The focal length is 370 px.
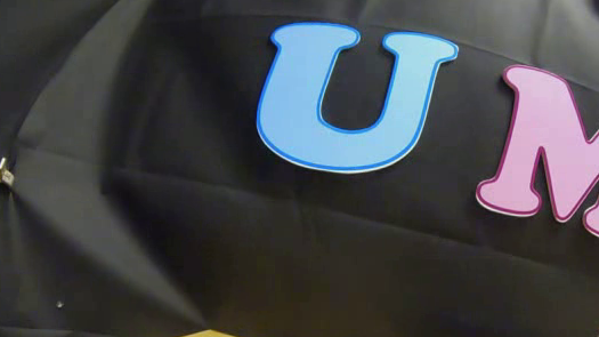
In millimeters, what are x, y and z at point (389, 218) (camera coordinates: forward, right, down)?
(602, 151, 95)

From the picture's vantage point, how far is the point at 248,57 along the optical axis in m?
0.694

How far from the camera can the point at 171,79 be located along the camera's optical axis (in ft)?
2.357

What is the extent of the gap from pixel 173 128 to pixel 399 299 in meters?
0.558

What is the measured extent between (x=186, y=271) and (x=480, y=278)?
21.45 inches

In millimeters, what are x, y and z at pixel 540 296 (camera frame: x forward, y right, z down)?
(518, 425, 246)

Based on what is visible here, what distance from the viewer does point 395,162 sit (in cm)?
61.2

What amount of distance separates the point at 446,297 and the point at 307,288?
0.248 m

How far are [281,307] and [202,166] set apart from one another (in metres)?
0.324

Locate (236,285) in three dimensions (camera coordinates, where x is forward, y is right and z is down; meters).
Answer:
(0.649, -0.124, 0.230)

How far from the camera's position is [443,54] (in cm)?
64.4

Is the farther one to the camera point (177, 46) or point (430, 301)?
point (177, 46)

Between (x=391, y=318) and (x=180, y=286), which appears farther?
(x=180, y=286)

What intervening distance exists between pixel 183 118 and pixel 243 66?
0.497ft

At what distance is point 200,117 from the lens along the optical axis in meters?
0.685

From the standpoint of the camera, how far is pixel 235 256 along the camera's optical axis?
0.648m

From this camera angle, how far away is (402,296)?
577 millimetres

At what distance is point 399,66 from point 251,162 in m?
0.323

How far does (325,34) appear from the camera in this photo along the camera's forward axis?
681 mm

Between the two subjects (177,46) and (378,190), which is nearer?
(378,190)

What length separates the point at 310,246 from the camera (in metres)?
0.624
